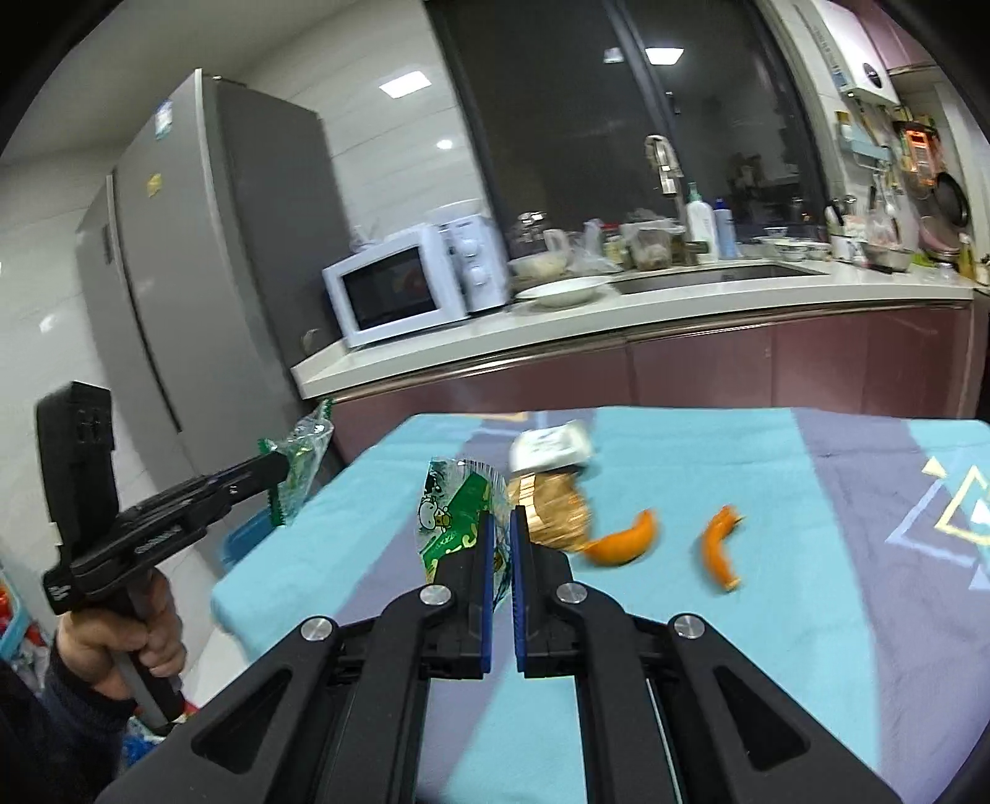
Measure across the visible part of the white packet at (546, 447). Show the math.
True size: about 7.8 cm
Edges: (508, 453), (591, 442)
Size in pixels = sqrt((591 - 508)^2 + (453 - 442)^2) = 84 px
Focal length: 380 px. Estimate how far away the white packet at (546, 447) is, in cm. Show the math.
Distance from the camera = focal length * true size / size in pixels = 380 * 7.8 / 84 = 35.3 cm
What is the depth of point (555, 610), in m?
0.075
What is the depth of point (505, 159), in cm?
105.9
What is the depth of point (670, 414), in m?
0.409
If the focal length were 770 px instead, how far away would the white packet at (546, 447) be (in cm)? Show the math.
Distance from the camera = focal length * true size / size in pixels = 770 * 7.8 / 84 = 71.5 cm
